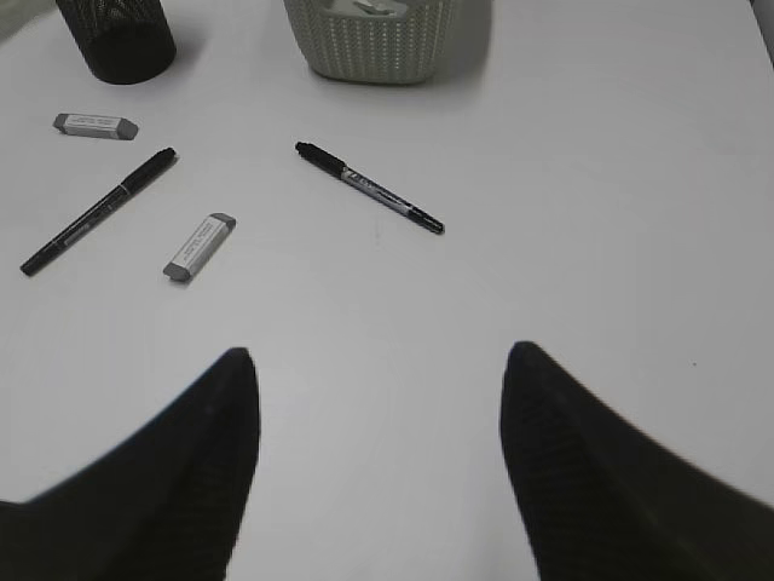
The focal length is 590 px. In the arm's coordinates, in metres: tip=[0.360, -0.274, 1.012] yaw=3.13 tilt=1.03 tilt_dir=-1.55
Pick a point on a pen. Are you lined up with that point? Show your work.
Pen: at (310, 151)
Where the gripper would land, going straight down: (400, 566)
Error right in the image ≈ -0.062 m
Error up in the image ≈ 0.290 m
Image right, in the arm's axes = (cos(yaw), sin(yaw)) = (cos(3.13), sin(3.13)) = (-1.000, 0.012)
Image up, in the arm's axes = (-sin(yaw), cos(yaw)) = (-0.012, -1.000)
Move = error right * image right + error up * image up = -0.062 * (-1.000, 0.012) + 0.290 * (-0.012, -1.000) = (0.059, -0.291) m
Goal = tip + move = (0.360, -0.274) + (0.059, -0.291) = (0.419, -0.565) m
Length of the move = sqrt(0.059^2 + (-0.291)^2) = 0.297 m
Lined up (within 0.02 m)? 0.297 >= 0.02, so no
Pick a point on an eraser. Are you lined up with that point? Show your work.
Eraser: at (215, 226)
Where the gripper would land, going straight down: (400, 566)
Error right in the image ≈ -0.125 m
Error up in the image ≈ 0.217 m
Image right, in the arm's axes = (cos(yaw), sin(yaw)) = (cos(3.13), sin(3.13)) = (-1.000, 0.012)
Image up, in the arm's axes = (-sin(yaw), cos(yaw)) = (-0.012, -1.000)
Move = error right * image right + error up * image up = -0.125 * (-1.000, 0.012) + 0.217 * (-0.012, -1.000) = (0.122, -0.218) m
Goal = tip + move = (0.360, -0.274) + (0.122, -0.218) = (0.482, -0.492) m
Length of the move = sqrt(0.122^2 + (-0.218)^2) = 0.250 m
Lined up (within 0.02 m)? 0.250 >= 0.02, so no
